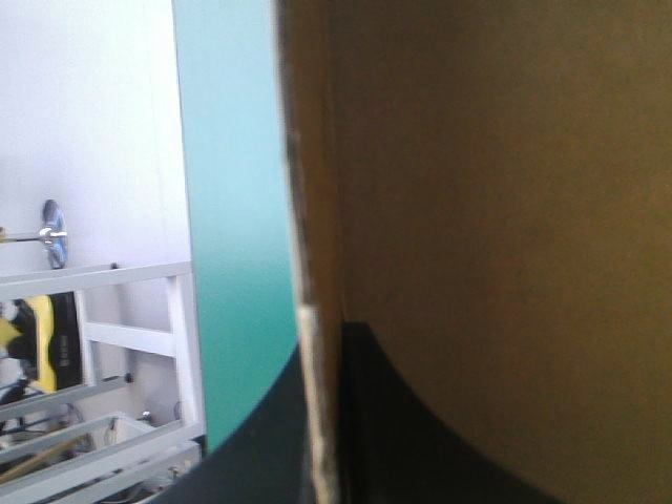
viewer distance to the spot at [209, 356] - 50.0 cm
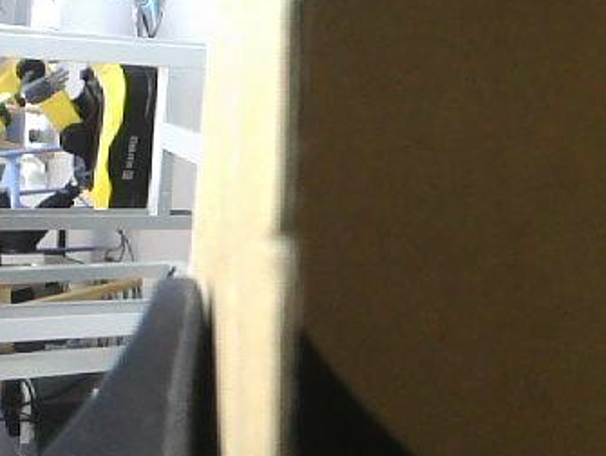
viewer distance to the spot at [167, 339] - 9.8 cm
